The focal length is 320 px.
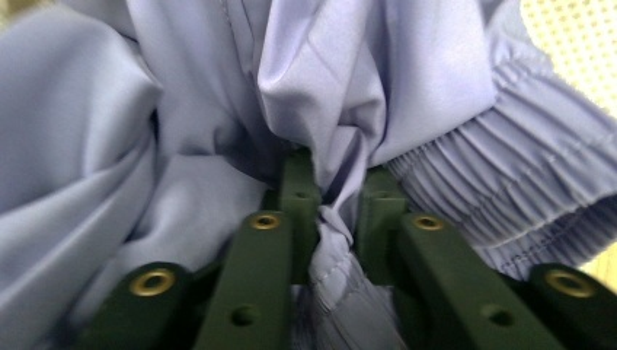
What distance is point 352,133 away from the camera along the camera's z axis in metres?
0.08

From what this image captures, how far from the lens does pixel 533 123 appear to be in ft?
0.23

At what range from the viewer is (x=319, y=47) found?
0.235 ft

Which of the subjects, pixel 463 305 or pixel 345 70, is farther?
pixel 345 70

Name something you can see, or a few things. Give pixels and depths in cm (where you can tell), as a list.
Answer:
- elastic waistband [501, 191]
- lilac fabric [331, 219]: 7.7 cm

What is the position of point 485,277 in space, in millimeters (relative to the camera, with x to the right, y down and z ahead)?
(30, 17, 53)

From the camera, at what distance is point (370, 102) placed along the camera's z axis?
7.9 cm

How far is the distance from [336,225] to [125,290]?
4.5cm

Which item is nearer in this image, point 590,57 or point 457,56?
point 457,56

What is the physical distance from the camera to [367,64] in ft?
0.26

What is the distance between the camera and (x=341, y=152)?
8.2 centimetres

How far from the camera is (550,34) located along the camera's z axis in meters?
0.14

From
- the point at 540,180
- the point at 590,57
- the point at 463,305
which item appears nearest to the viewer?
the point at 463,305

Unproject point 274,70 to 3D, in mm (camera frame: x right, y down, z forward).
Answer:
(-8, -24, 73)

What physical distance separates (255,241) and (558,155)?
0.224ft

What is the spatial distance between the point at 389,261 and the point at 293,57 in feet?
0.18

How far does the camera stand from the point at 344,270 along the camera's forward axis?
0.250 feet

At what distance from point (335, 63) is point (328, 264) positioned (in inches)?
1.87
